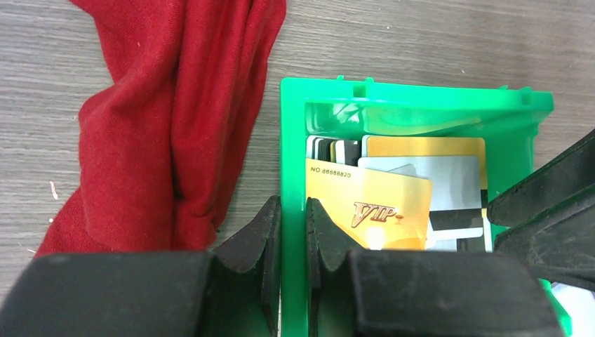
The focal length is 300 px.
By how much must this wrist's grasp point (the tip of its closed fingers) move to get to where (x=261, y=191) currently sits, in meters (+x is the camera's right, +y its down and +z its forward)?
(-0.021, -0.004, 0.050)

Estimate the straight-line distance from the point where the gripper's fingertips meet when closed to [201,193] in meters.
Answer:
0.048

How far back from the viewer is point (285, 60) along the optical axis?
0.690 ft

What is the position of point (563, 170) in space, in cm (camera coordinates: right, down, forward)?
(13.8, 0.0, 15.5)

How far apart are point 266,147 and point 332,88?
82mm

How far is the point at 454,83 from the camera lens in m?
0.233

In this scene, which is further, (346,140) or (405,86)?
(346,140)

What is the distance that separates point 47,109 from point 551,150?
0.364 meters

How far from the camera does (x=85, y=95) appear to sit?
0.184 meters

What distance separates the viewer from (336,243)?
9.1 centimetres

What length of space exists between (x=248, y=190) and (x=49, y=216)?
11.6cm

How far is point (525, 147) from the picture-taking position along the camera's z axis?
17.9cm

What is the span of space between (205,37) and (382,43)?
5.24 inches

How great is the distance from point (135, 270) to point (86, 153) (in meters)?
0.130

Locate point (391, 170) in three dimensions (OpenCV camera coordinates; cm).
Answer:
(5.8, 0.0, 18.5)

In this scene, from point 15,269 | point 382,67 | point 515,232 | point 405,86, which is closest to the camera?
point 515,232

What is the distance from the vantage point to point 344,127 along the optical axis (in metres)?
0.169

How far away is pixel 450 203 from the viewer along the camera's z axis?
193mm

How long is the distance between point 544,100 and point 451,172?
61mm

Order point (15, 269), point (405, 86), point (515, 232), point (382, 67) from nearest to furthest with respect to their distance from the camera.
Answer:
point (515, 232) → point (405, 86) → point (15, 269) → point (382, 67)

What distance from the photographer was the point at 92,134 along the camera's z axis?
134mm

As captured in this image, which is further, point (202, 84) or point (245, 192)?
point (245, 192)

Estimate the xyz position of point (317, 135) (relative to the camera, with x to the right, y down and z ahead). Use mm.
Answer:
(12, -21, 182)

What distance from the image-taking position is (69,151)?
0.180m

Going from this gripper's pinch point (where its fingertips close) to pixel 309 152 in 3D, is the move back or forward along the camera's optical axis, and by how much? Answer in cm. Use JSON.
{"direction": "forward", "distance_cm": 3.0}

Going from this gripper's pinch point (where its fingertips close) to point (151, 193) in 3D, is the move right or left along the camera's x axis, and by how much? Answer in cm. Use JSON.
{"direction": "left", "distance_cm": 6.6}

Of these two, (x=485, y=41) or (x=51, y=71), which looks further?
(x=485, y=41)
